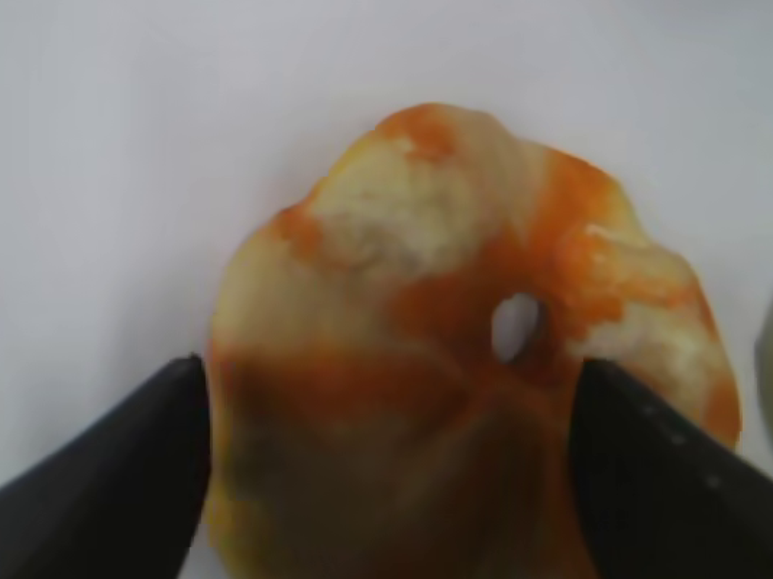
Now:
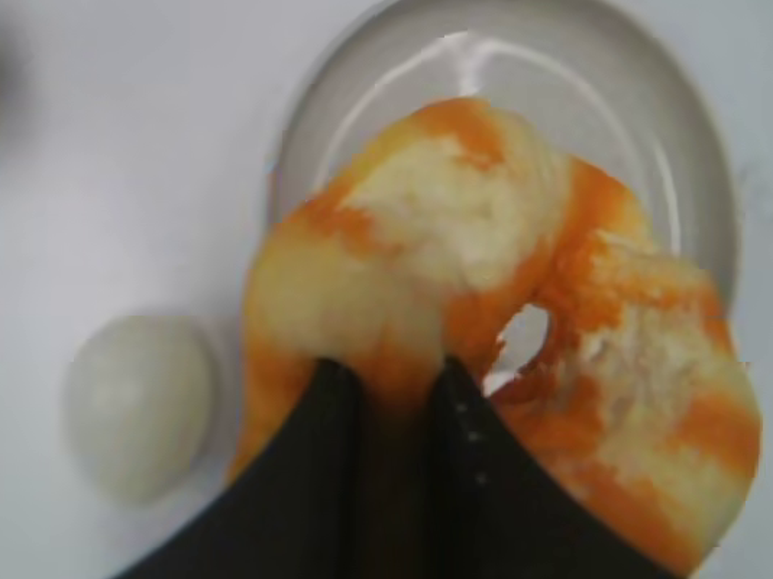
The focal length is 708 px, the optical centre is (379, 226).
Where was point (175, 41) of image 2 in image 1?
out of view
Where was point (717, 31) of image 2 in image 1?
out of view
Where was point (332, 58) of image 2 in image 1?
out of view
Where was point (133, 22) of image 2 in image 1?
out of view
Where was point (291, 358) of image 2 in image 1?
moved
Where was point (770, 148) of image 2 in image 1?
out of view
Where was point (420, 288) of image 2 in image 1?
moved
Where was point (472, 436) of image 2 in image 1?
on the gripper
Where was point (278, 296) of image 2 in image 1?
moved
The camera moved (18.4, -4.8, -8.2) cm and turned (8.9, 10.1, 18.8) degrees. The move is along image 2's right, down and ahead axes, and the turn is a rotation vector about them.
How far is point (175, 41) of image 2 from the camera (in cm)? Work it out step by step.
In image 1: out of view, so can't triangulate
Depth by eye ≈ 27.7 cm
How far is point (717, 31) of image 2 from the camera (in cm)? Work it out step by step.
In image 1: out of view, so can't triangulate
Depth by eye ≈ 35.4 cm
